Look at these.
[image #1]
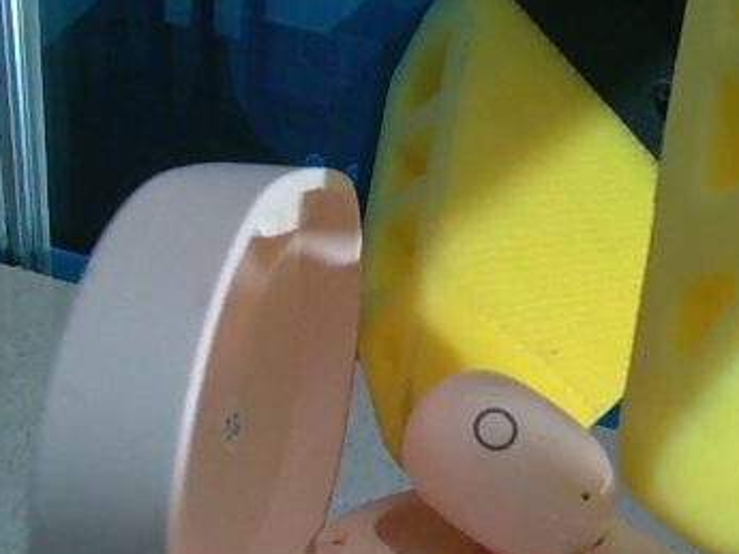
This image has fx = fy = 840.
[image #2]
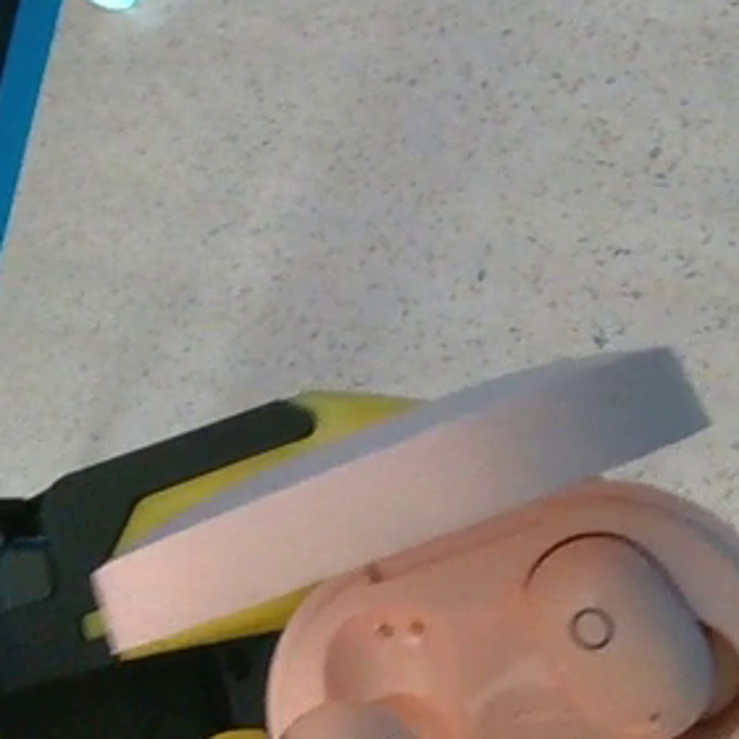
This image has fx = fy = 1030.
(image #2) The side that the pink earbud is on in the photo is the right.
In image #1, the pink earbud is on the right.
